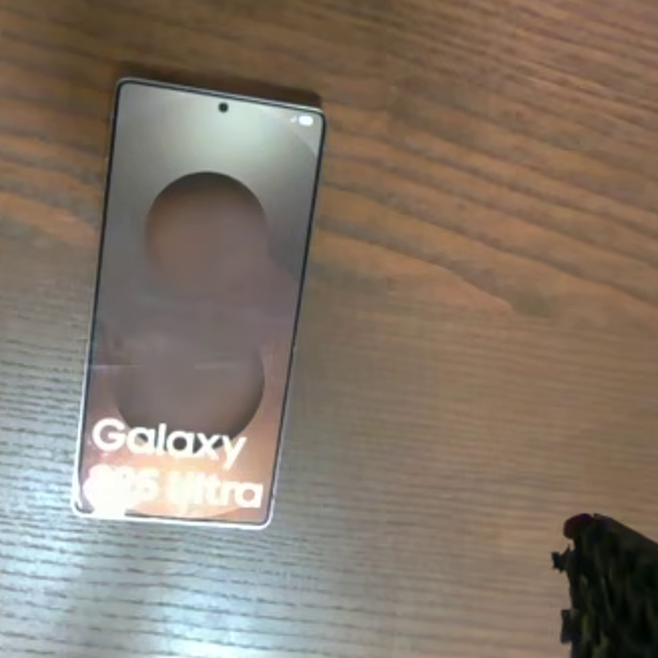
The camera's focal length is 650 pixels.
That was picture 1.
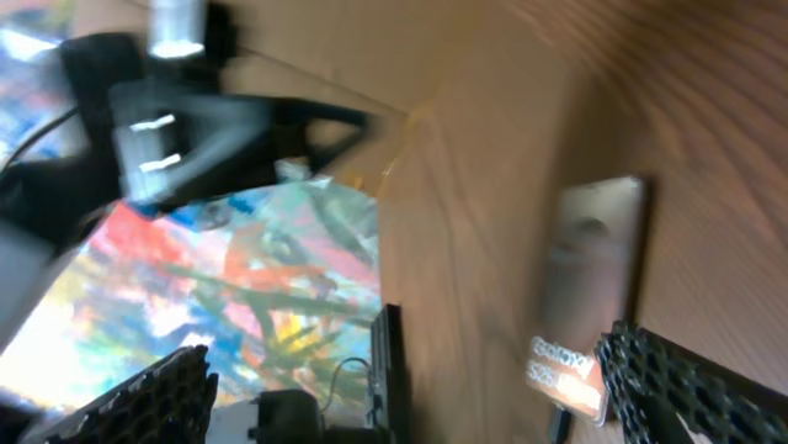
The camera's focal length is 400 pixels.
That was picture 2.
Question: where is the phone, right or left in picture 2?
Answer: Right

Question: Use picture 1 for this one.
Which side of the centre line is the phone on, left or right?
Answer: Left

